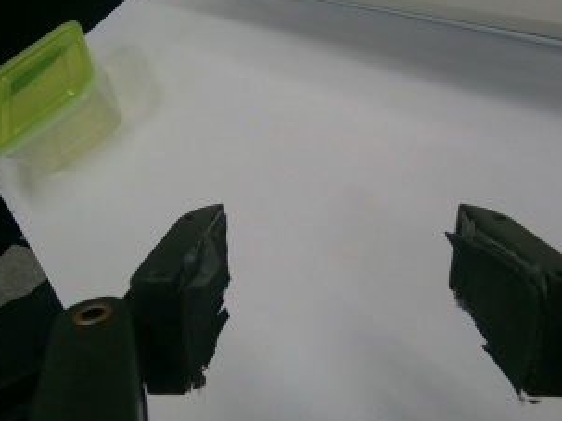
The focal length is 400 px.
In camera coordinates, the spot at (523, 104) has a depth of 21.0 centimeters.
The spot at (496, 45) appears at a camera distance of 23.8 centimeters.
Measured from the camera, the farther of the spot at (258, 180) and the spot at (101, 217) is the spot at (101, 217).
From the lens, the spot at (245, 143) is about 28.6 centimeters away.
Of the spot at (25, 216) and the spot at (160, 47), the camera is closer to the spot at (25, 216).
